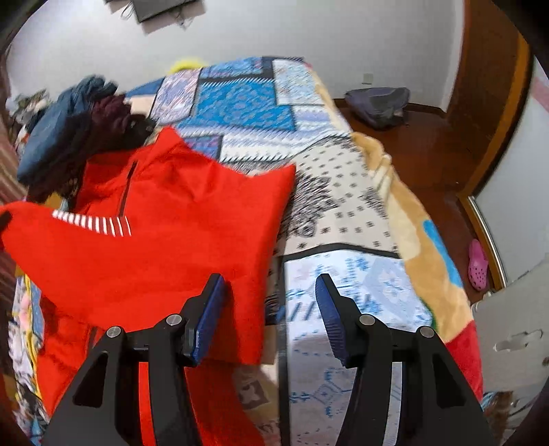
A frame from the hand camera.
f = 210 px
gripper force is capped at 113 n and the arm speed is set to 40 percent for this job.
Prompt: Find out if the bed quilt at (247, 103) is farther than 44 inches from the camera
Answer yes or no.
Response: No

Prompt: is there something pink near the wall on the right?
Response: yes, there is.

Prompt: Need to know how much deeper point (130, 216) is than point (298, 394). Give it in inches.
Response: Point (130, 216) is 6.0 inches farther back.

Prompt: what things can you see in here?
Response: i can see a bed with a patterned cover, red clothing, a pile of dark clothes, a dark bag-like thing on the floor, a pink item by the wall and black gripper fingers.

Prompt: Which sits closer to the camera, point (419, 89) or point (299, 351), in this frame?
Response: point (299, 351)

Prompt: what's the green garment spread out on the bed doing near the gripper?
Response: the garment spread out on the bed near the gripper is red, not green.

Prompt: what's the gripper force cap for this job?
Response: the gripper force is capped at 113 n.

